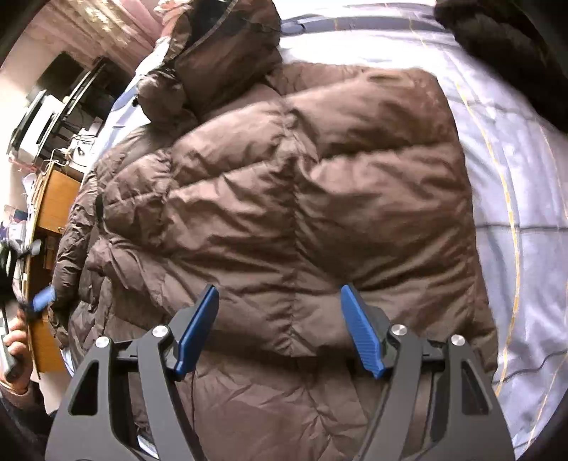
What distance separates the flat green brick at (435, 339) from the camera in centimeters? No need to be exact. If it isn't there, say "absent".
absent
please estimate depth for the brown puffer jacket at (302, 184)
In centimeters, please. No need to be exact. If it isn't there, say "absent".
The brown puffer jacket at (302, 184) sits about 13 centimetres away.
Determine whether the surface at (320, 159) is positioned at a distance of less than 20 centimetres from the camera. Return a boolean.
True
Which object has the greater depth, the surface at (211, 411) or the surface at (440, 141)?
The surface at (211, 411), it's more distant.
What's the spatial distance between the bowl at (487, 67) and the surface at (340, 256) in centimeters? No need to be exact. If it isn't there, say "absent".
absent
